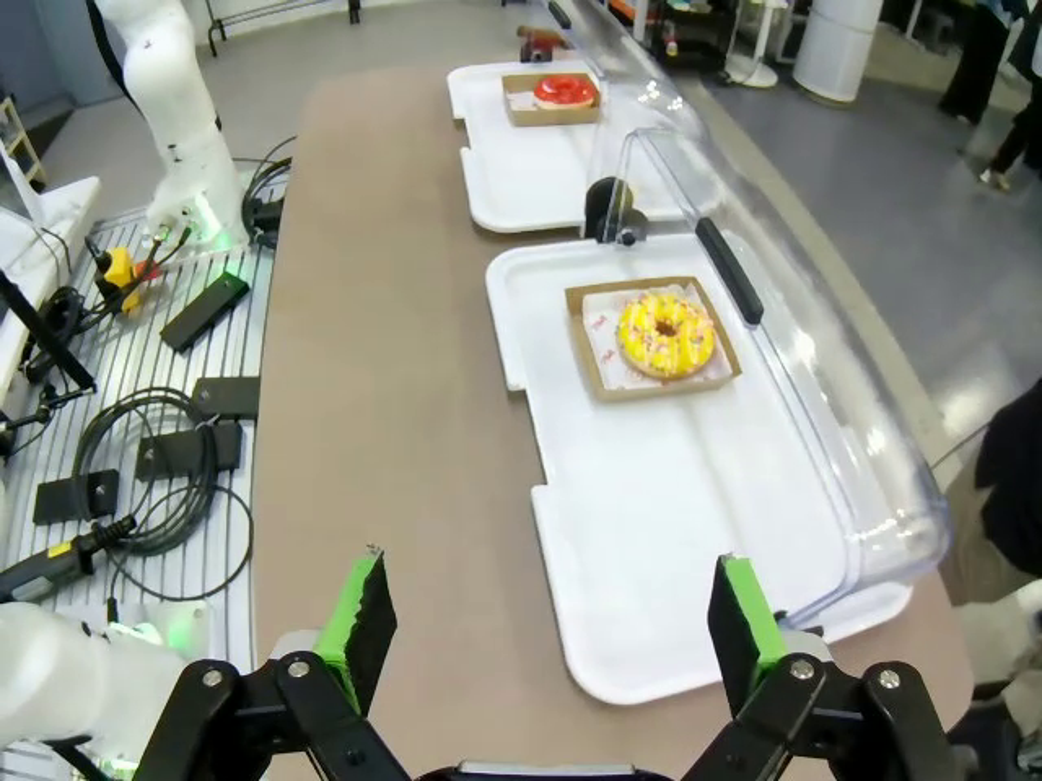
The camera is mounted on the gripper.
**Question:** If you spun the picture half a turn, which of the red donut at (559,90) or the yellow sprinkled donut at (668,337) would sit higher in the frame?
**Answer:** The yellow sprinkled donut

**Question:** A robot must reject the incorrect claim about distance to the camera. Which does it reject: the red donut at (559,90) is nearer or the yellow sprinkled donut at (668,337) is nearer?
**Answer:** The red donut is nearer

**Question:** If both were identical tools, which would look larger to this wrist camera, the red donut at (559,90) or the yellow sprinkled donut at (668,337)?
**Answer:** The yellow sprinkled donut

